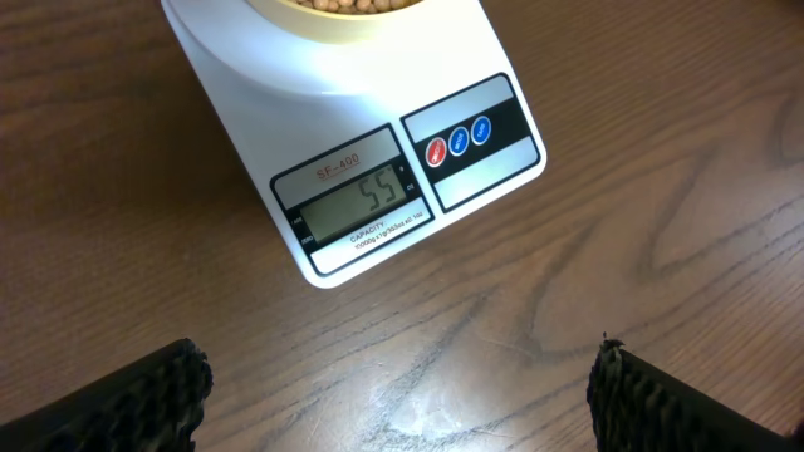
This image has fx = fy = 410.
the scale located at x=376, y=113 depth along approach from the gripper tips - 0.140 m
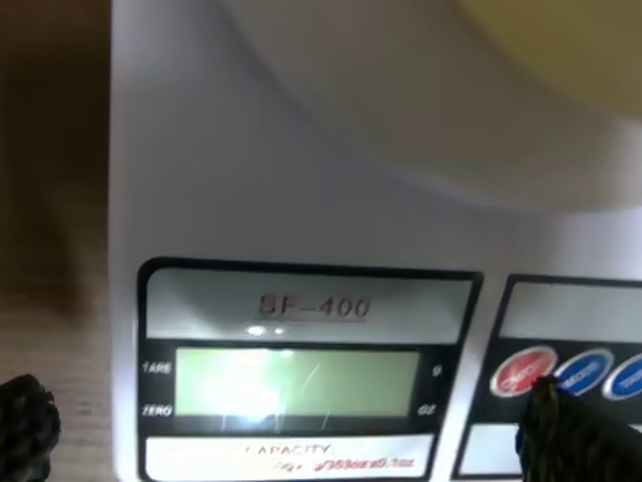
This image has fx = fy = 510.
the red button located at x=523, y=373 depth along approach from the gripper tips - 0.018 m
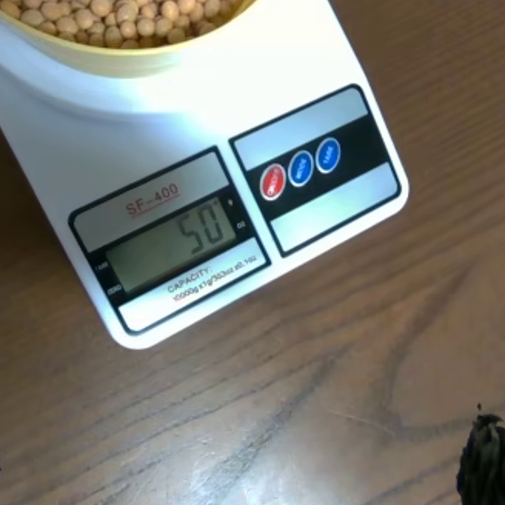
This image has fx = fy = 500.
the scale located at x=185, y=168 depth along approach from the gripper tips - 0.132 m
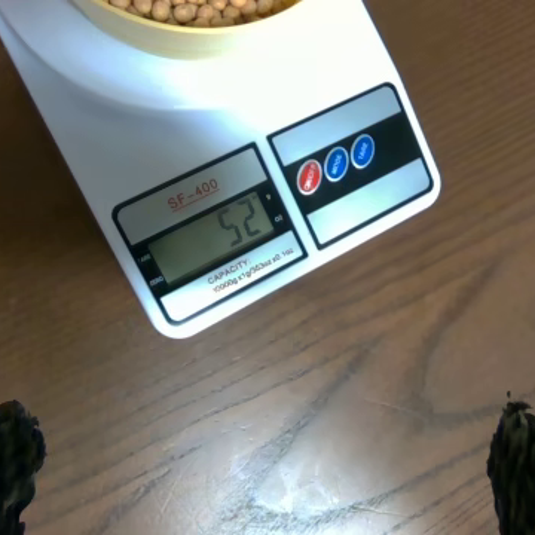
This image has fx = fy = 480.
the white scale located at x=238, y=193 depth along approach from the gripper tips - 0.129 m
